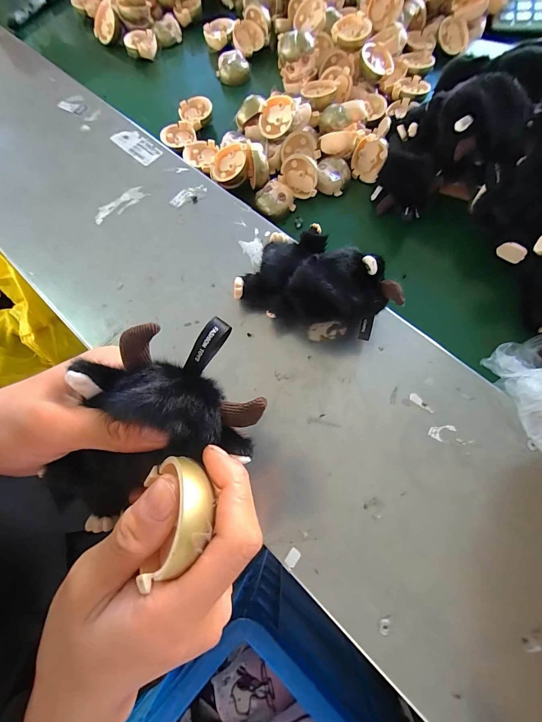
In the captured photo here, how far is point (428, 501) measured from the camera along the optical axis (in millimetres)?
260

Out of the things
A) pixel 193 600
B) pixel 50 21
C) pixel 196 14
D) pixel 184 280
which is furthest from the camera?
pixel 50 21

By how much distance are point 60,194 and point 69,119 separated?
124 mm

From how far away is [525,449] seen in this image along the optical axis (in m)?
0.27

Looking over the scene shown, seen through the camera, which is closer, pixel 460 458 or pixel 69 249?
pixel 460 458

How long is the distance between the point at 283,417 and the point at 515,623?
22.6 centimetres

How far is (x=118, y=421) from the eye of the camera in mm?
161

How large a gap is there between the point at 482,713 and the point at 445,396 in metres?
0.22

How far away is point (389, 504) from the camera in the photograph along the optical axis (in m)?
0.26

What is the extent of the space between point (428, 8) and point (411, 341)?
553mm

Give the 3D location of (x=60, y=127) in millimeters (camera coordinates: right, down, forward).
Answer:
(-296, -329, 445)

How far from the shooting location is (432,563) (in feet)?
0.80

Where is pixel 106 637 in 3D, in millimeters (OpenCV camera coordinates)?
(-64, 108, 124)

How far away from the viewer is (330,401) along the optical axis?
29.3 centimetres

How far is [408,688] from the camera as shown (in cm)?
22.5

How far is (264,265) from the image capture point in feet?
1.00

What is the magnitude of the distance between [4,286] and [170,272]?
1.631ft

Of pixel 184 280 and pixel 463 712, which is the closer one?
pixel 463 712

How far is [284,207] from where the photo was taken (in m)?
0.39

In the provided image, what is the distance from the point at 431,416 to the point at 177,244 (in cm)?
32.3

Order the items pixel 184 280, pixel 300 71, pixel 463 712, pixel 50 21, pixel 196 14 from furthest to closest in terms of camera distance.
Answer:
pixel 50 21
pixel 196 14
pixel 300 71
pixel 184 280
pixel 463 712

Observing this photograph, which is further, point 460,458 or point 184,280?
point 184,280

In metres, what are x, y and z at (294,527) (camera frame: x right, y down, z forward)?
(0.019, 0.137, 0.260)
